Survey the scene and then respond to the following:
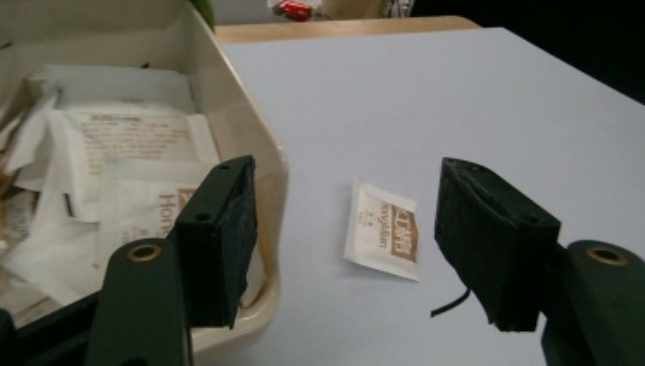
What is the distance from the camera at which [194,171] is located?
166mm

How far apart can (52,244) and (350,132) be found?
9.54 inches

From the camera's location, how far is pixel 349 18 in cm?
204.1

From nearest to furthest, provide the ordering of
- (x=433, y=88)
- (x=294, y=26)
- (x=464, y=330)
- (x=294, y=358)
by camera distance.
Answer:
(x=294, y=358) < (x=464, y=330) < (x=433, y=88) < (x=294, y=26)

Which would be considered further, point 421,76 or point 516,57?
point 516,57

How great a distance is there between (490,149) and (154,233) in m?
0.303

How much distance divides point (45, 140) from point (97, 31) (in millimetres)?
64

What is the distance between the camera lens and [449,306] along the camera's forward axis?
221 millimetres

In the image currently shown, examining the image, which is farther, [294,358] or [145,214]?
[294,358]

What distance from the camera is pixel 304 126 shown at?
32.3 centimetres

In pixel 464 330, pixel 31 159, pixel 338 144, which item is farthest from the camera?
pixel 338 144

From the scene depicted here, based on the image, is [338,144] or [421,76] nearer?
[338,144]

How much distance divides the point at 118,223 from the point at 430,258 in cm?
18.4

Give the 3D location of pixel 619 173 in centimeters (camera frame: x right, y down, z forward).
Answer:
(27.7, -0.9, 35.5)

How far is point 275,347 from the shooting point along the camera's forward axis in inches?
7.32

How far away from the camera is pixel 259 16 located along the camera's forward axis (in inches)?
82.48

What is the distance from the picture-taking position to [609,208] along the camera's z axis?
1.038 ft

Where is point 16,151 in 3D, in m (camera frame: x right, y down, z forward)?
(-0.121, -0.013, 0.143)

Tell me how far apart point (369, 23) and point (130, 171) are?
49.2 centimetres

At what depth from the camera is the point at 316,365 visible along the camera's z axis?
18.4 cm

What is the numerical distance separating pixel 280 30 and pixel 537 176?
1.165 ft

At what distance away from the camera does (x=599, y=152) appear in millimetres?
375

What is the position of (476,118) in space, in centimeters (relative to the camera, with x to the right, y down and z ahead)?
(15.6, -6.6, 38.3)
